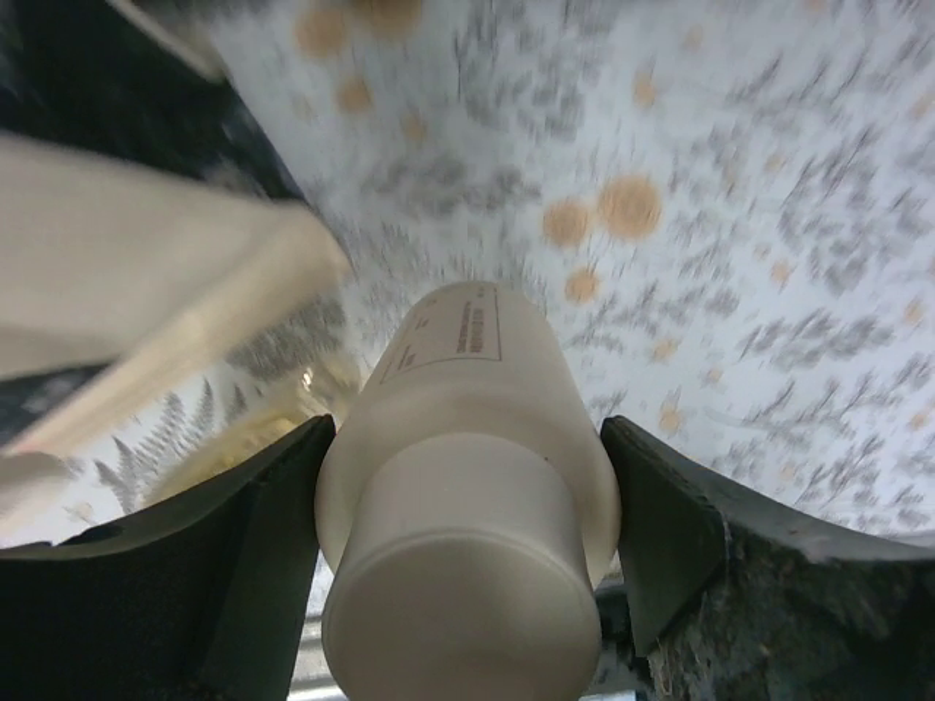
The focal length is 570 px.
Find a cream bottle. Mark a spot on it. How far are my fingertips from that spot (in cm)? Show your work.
Where the fingertips would meet: at (470, 428), depth ≈ 14.9 cm
Cream bottle: at (469, 500), depth ≈ 10.1 cm
Ahead = object depth - fingertip depth = 10.1 - 14.9 = -4.8 cm
Right of the fingertips ≈ 0.0 cm
Down from the fingertips ≈ 0.7 cm
Straight-line distance = √(ahead² + right² + down²) = √((-4.8)² + 0.0² + 0.7²) = 4.9 cm
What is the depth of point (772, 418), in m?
0.378
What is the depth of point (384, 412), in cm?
12.7
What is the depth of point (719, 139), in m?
0.345
